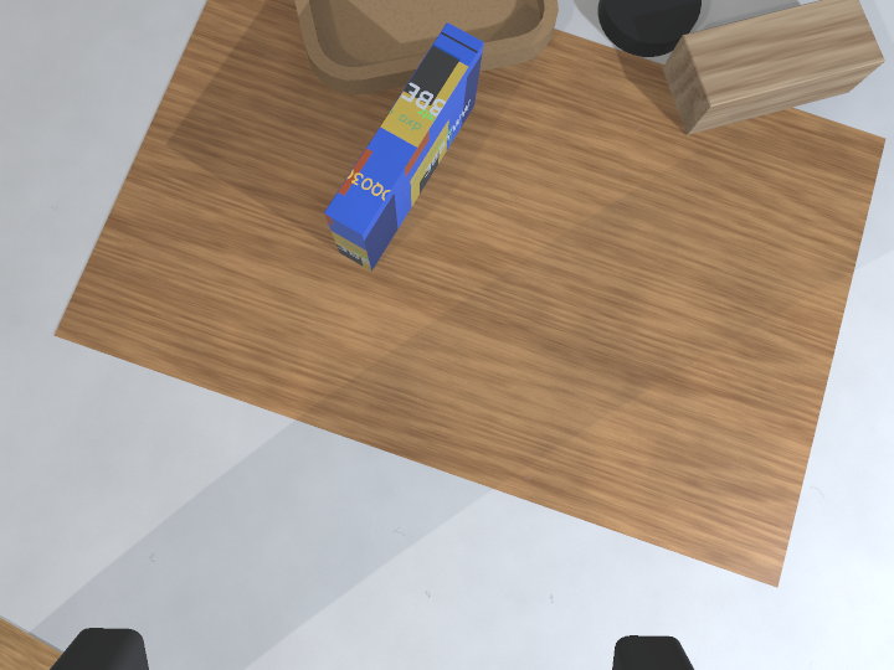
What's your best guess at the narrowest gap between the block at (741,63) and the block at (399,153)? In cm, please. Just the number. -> 11.1
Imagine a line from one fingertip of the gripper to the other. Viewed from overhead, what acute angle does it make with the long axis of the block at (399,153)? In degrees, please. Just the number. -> 61
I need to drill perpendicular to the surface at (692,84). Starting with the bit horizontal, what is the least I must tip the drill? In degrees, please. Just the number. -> 0
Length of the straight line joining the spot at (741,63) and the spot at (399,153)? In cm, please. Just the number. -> 19.1
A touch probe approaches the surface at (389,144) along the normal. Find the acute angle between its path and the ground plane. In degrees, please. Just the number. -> 90
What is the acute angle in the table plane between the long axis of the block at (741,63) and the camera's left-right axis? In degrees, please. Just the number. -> 16
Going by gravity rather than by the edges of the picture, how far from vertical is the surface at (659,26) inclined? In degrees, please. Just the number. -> 90
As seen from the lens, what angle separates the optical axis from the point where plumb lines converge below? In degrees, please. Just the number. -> 10
